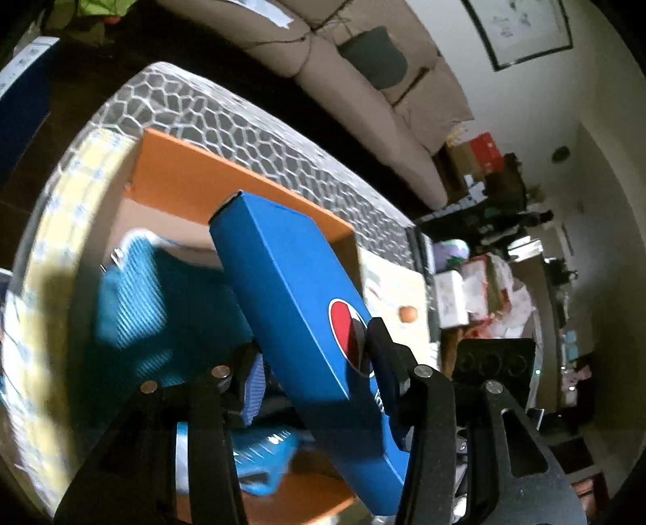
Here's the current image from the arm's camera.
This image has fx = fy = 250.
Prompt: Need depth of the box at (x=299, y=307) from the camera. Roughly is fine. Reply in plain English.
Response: Approximately 0.09 m.

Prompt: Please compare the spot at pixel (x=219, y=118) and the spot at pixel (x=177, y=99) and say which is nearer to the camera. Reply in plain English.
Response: The spot at pixel (x=177, y=99).

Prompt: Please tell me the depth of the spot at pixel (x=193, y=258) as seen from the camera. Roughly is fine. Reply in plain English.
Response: 0.22 m.

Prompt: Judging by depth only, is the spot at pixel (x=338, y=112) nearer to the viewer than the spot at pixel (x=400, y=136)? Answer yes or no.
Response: yes

